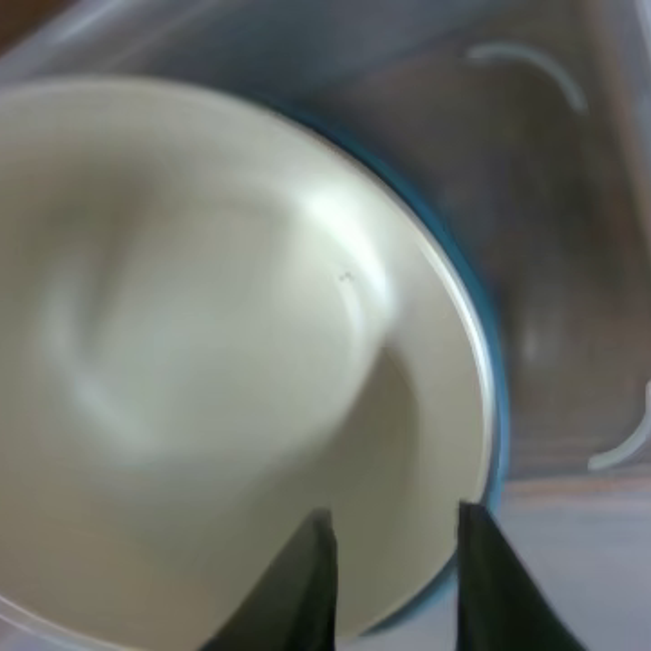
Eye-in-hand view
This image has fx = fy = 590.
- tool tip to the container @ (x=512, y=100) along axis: 5.0 inches
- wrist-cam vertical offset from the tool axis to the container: Up 2.3 inches
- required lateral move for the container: Right
